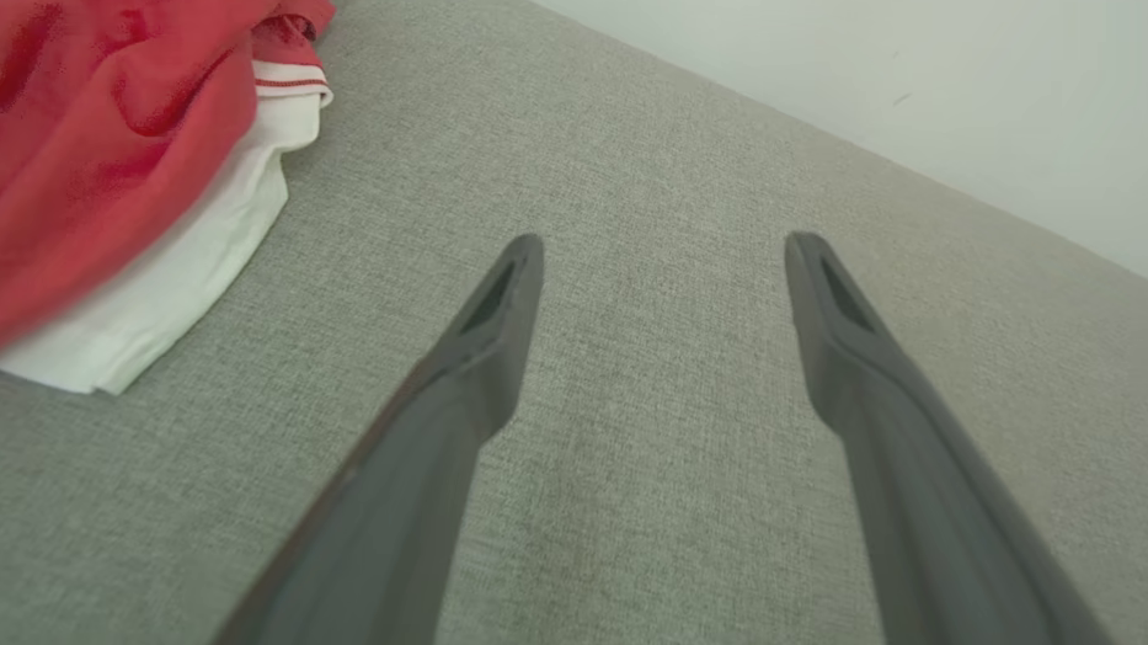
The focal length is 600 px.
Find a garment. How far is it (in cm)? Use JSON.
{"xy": [112, 334], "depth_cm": 16.0}
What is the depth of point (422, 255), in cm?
21.9
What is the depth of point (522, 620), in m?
0.159
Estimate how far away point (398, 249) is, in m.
0.218
